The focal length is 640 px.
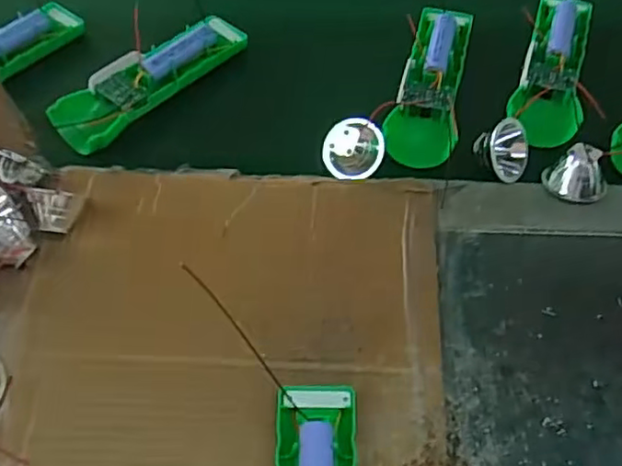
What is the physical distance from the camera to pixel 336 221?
407mm

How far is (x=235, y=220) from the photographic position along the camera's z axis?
0.410 m

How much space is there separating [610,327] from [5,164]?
37.8cm

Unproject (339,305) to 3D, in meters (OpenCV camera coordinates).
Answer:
(0.017, 0.044, 0.385)

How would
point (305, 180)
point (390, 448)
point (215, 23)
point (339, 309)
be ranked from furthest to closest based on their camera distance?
point (215, 23) > point (305, 180) > point (339, 309) > point (390, 448)

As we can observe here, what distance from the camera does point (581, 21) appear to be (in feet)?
1.498

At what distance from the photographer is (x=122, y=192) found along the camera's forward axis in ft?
1.378

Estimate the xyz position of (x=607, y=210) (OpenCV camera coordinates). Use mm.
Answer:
(189, -15, 400)

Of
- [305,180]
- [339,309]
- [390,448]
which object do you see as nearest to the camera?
[390,448]

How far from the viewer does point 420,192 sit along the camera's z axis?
1.356ft

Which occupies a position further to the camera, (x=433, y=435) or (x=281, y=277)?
(x=281, y=277)

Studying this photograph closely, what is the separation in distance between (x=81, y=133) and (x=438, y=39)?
0.843ft

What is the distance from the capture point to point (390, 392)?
355 mm

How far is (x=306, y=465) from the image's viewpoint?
31.3cm

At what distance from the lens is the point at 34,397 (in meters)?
0.359

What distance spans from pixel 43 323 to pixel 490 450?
0.268m

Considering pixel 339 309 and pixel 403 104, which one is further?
pixel 403 104

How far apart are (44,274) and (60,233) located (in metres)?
0.027

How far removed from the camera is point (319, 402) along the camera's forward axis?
0.343 m

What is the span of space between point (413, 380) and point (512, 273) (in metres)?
0.095

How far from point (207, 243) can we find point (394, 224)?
0.390 ft

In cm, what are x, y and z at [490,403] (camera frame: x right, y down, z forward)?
(10.2, 9.7, 35.7)

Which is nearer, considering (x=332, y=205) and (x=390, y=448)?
(x=390, y=448)
